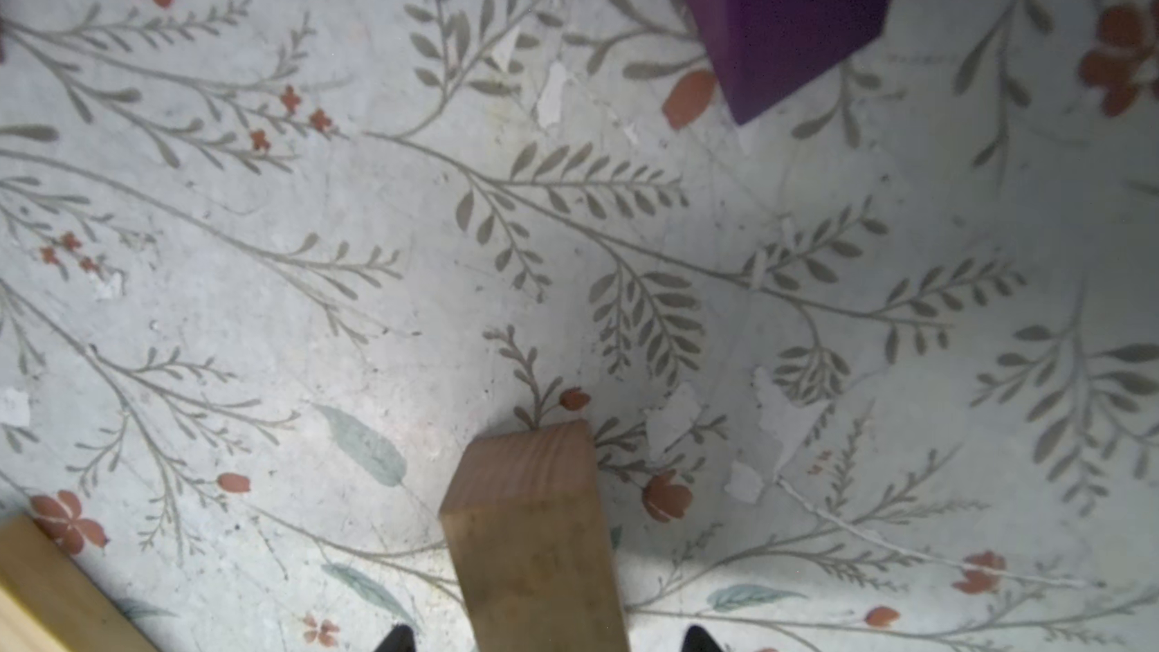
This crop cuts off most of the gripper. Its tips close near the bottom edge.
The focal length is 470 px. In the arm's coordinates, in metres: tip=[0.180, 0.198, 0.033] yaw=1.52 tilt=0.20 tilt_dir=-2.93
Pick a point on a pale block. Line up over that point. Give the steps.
Pale block: pixel (542, 593)
Where the gripper would land: (545, 651)
Error right in the picture: about 0.000 m
Error up in the picture: about 0.015 m
Picture right, in the arm's axes = (cos(yaw), sin(yaw)) = (cos(1.52), sin(1.52)) = (0.051, 0.999)
Picture up, in the arm's axes = (-sin(yaw), cos(yaw)) = (-0.999, 0.051)
Move = error right * picture right + error up * picture up = 0.000 * (0.051, 0.999) + 0.015 * (-0.999, 0.051) = (-0.015, 0.001) m
New position = tip + move = (0.180, 0.198) + (-0.015, 0.001) = (0.165, 0.199) m
Distance to move = sqrt((-0.015)^2 + 0.001^2) = 0.015 m
Lined up before moving (within 0.02 m)? 0.015 < 0.02, so yes
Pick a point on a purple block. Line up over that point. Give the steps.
Purple block: pixel (780, 31)
Where the gripper would land: (545, 651)
Error right in the picture: about 0.039 m
Error up in the picture: about 0.106 m
Picture right, in the arm's axes = (cos(yaw), sin(yaw)) = (cos(1.52), sin(1.52)) = (0.051, 0.999)
Picture up, in the arm's axes = (-sin(yaw), cos(yaw)) = (-0.999, 0.051)
Move = error right * picture right + error up * picture up = 0.039 * (0.051, 0.999) + 0.106 * (-0.999, 0.051) = (-0.104, 0.044) m
New position = tip + move = (0.180, 0.198) + (-0.104, 0.044) = (0.076, 0.242) m
Distance to move = sqrt((-0.104)^2 + 0.044^2) = 0.113 m
Lined up before moving (within 0.02 m)? 0.113 >= 0.02, so no
